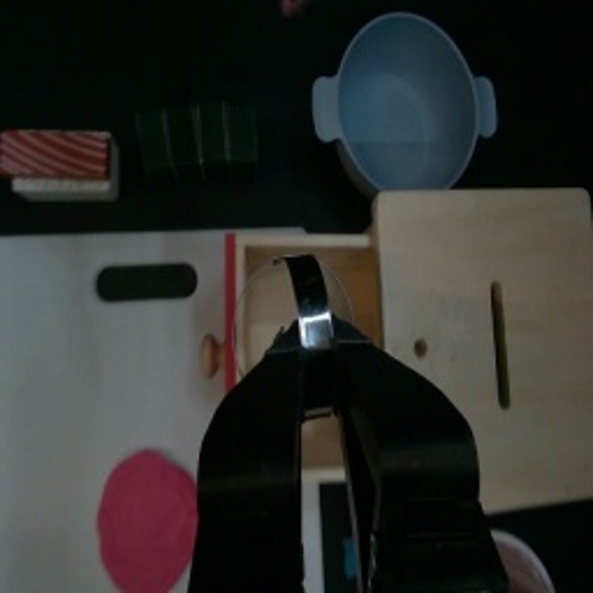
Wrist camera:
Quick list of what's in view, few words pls Gripper, box with drawer, two-handled bowl, striped blocks, white board, pink flat piece
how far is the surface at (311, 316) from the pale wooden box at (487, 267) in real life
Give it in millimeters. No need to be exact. Around 173 mm.
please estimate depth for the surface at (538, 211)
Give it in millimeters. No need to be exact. The depth is 247 mm.
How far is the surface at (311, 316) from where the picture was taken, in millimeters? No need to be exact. 115 mm.
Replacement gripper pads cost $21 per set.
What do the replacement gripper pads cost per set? The replacement gripper pads cost $21 per set.
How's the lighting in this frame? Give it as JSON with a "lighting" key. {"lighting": "dim"}
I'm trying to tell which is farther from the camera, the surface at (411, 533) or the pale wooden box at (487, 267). The pale wooden box at (487, 267), by depth.
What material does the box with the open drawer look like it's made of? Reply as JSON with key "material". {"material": "wood"}
